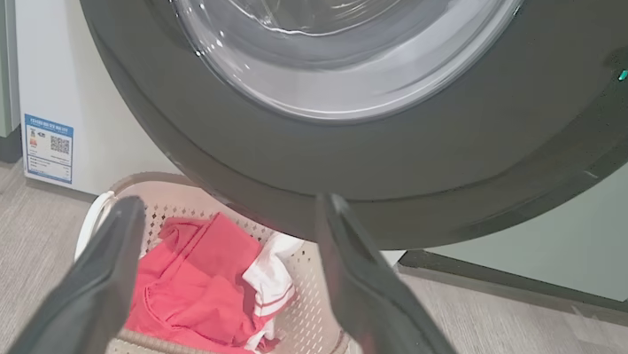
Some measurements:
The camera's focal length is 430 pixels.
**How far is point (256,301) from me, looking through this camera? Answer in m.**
approx. 0.547 m

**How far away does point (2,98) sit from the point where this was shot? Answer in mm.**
approx. 545 mm

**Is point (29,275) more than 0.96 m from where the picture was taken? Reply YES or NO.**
NO

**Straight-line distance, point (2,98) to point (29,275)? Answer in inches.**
approx. 9.9 in

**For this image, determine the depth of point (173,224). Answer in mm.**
approx. 597 mm

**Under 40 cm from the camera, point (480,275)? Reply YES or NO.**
NO

